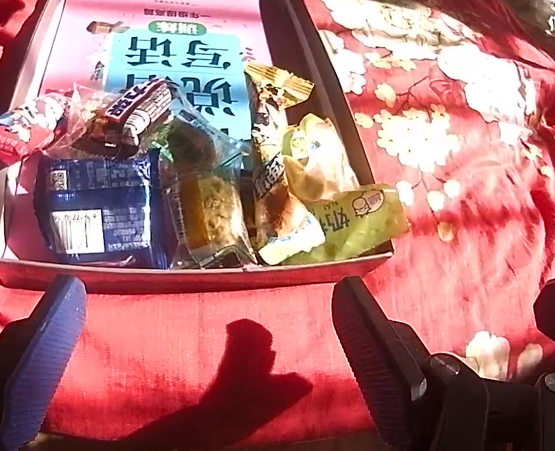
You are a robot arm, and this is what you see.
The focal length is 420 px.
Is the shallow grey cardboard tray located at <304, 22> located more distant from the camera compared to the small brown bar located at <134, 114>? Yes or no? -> Yes
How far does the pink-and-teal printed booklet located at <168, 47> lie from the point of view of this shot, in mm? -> Around 310 mm
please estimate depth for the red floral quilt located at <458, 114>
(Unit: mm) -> Around 359 mm
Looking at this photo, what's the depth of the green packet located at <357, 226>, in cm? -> Around 23.3 cm
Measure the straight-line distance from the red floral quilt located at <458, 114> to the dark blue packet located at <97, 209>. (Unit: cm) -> Around 32.3 cm
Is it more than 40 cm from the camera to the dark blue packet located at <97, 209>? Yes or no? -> No
